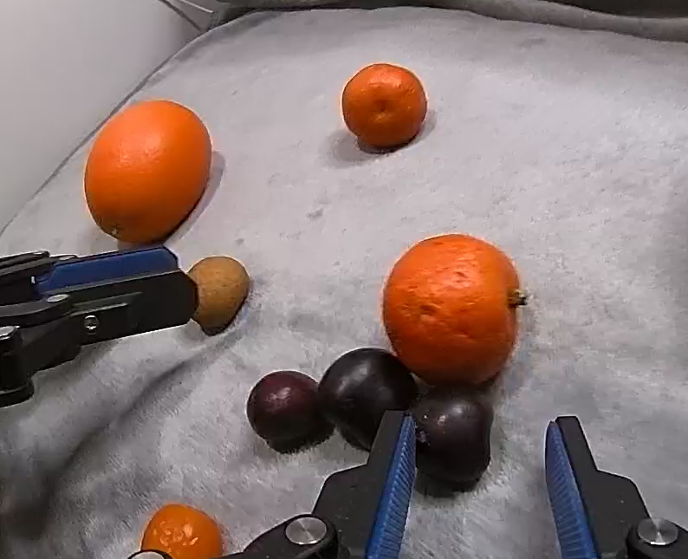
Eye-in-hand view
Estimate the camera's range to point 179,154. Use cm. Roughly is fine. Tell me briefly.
Looks like 25 centimetres.
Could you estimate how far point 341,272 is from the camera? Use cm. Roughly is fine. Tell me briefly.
Roughly 19 centimetres.
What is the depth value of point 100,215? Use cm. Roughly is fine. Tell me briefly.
It's roughly 24 centimetres from the lens.
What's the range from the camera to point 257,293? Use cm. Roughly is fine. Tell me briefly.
About 20 centimetres.
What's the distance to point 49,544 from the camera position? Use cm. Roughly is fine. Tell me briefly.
Estimated at 16 centimetres.
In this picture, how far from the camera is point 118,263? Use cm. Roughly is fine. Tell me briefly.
Looks like 20 centimetres.
